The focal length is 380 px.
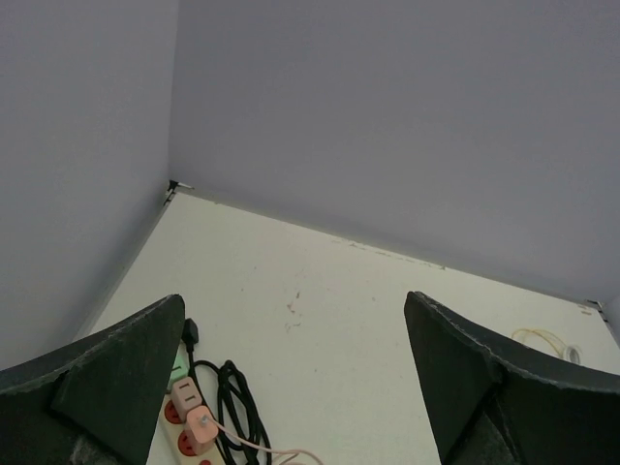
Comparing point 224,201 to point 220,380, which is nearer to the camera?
point 220,380

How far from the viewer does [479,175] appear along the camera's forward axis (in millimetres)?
793

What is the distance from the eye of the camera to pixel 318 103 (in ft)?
2.374

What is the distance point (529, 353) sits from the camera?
0.292ft

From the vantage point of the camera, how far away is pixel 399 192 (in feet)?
2.750

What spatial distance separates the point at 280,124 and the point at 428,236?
43.9 centimetres

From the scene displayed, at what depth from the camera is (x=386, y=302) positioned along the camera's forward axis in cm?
78.7

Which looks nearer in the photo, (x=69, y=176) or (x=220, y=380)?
(x=69, y=176)

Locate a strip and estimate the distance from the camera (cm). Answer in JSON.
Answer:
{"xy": [201, 432], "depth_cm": 45.1}

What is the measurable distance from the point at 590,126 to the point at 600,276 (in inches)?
17.67

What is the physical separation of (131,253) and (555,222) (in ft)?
2.976

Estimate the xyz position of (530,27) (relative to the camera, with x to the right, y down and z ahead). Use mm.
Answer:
(349, -339, 608)

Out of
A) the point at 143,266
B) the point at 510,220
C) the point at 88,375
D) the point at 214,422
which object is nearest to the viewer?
the point at 88,375

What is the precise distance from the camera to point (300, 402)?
1.920 feet

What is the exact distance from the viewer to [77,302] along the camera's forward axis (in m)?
0.579

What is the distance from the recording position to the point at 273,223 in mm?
865

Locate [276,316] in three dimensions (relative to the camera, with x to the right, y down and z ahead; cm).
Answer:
(-7.2, 14.7, 68.7)

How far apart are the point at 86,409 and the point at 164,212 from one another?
766 millimetres
